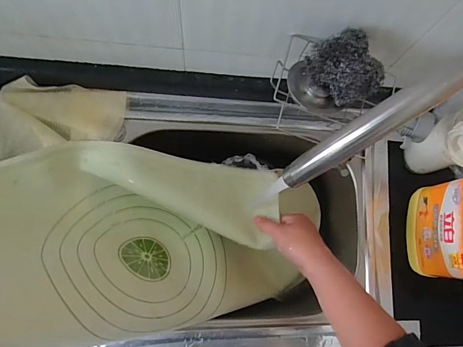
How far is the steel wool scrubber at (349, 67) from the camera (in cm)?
42.5
